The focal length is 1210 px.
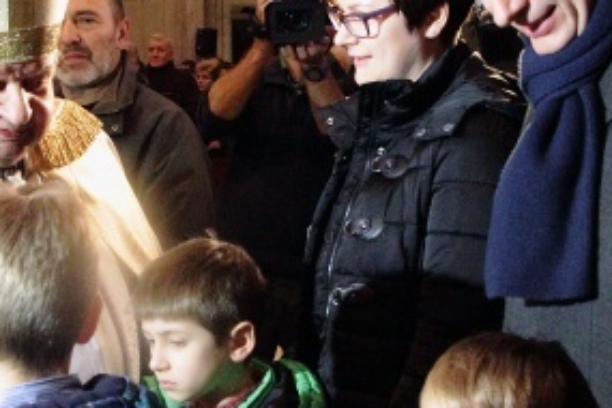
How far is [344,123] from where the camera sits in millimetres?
1971

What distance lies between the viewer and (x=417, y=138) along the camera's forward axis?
6.05ft

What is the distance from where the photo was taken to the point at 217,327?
6.09ft

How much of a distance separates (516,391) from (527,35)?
426 millimetres

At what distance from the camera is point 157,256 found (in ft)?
6.70

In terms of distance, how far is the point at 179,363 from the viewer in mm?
1856

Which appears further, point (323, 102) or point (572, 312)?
point (323, 102)

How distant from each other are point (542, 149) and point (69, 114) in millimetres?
1013

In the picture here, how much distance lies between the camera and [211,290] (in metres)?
1.85

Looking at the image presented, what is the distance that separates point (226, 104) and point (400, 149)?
1167 millimetres

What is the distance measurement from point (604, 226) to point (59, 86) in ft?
6.38

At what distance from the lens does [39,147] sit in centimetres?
202

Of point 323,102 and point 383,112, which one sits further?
point 323,102

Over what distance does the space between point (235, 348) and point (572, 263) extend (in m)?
0.69

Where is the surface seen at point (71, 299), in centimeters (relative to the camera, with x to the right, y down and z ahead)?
(-28, 12, 147)

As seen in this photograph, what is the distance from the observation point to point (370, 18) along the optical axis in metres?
1.89

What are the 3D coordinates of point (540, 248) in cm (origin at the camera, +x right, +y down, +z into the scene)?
(27, 5, 138)

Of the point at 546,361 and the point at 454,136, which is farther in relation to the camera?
the point at 454,136

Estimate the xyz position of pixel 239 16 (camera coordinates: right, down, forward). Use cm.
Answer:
(-107, -303, 1963)

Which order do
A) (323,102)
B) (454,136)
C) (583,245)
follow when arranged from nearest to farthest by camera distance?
(583,245) < (454,136) < (323,102)

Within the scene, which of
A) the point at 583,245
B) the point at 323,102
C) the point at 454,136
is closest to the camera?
the point at 583,245

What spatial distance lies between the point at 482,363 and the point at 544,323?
9cm

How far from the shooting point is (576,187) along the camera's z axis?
1.36 m
